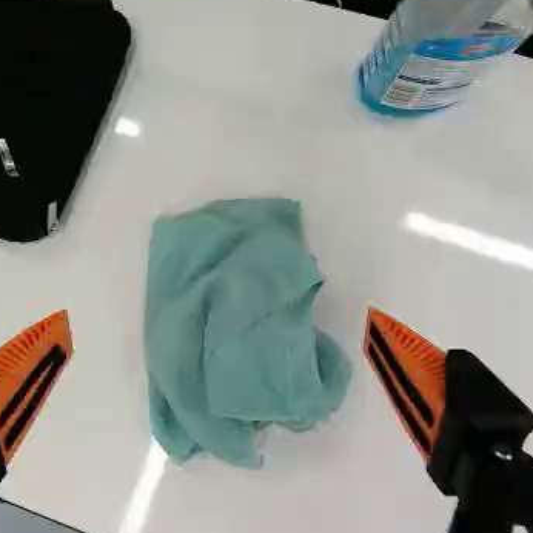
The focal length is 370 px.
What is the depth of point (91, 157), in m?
0.38
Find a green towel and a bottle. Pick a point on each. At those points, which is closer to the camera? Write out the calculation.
Green towel: pixel (241, 361), depth: about 29.1 cm
Bottle: pixel (467, 11), depth: about 26.4 cm
Comparison: 26.4 < 29.1
Answer: bottle
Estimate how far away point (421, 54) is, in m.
0.30
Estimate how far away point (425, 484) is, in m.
0.33
